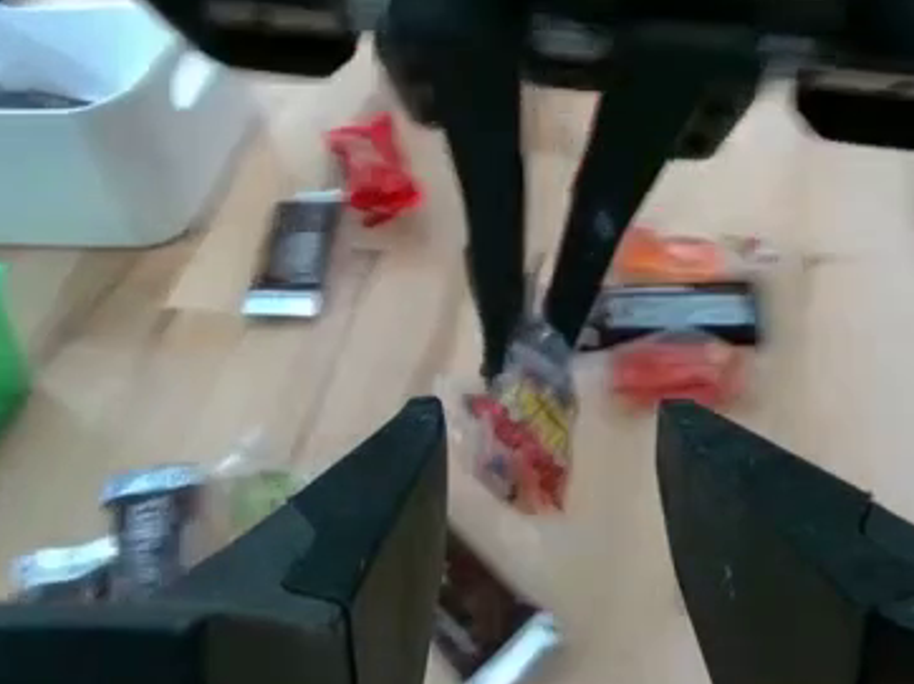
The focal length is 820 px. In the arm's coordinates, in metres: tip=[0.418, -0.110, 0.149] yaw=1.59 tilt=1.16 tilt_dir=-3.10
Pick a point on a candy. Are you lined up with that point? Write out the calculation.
Candy: pixel (526, 430)
Where the gripper would land if lowered vertically: below the image
Error right in the image ≈ -0.004 m
Error up in the image ≈ 0.025 m
Image right, in the arm's axes = (cos(yaw), sin(yaw)) = (cos(1.59), sin(1.59)) = (-0.019, 1.000)
Image up, in the arm's axes = (-sin(yaw), cos(yaw)) = (-1.000, -0.019)
Move = error right * image right + error up * image up = -0.004 * (-0.019, 1.000) + 0.025 * (-1.000, -0.019) = (-0.025, -0.004) m
New position = tip + move = (0.418, -0.110) + (-0.025, -0.004) = (0.393, -0.114) m
Distance to move = sqrt((-0.025)^2 + (-0.004)^2) = 0.025 m
Lined up (within 0.02 m)? 0.025 >= 0.02, so no
